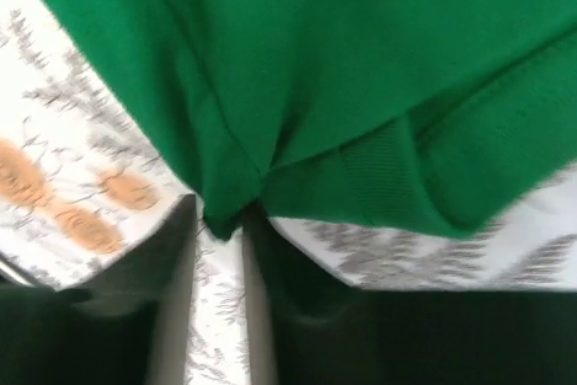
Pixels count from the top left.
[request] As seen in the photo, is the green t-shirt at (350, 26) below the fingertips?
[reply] no
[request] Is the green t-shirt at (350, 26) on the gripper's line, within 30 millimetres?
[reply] no
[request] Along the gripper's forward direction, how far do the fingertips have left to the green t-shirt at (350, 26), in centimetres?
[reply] 0.5
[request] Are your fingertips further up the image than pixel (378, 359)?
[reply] yes
